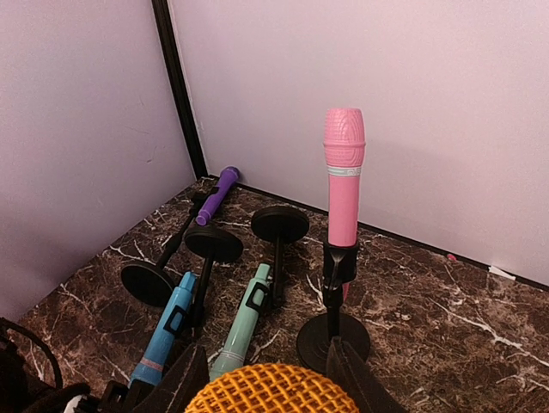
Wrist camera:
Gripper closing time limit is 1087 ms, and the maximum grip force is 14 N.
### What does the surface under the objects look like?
Dark brown marble pattern with pale veins.

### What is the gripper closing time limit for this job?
The gripper closing time limit is 1087 ms.

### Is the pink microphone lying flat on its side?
No, it's upright in a stand.

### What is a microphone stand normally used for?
Holding a microphone in place.

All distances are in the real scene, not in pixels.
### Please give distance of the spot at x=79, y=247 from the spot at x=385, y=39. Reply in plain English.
About 80.2 cm.

